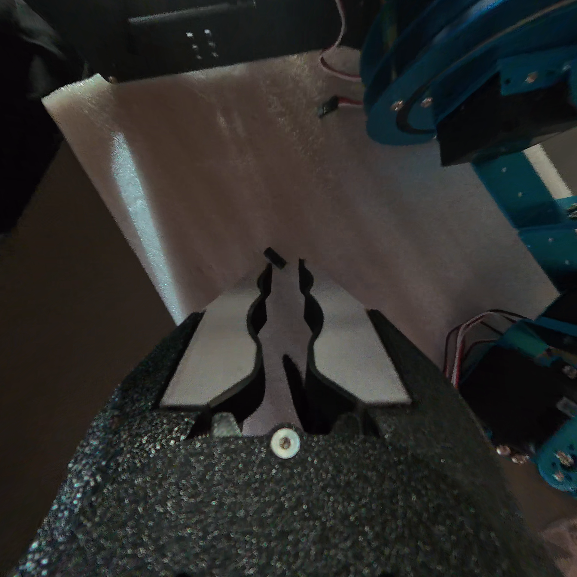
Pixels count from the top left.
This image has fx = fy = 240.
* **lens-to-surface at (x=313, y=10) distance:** 132 millimeters
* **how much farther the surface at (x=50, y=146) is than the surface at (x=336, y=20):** 91 millimeters
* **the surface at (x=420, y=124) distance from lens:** 135 millimeters
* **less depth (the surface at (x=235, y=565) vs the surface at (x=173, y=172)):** the surface at (x=235, y=565)
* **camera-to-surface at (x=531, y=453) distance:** 113 millimeters
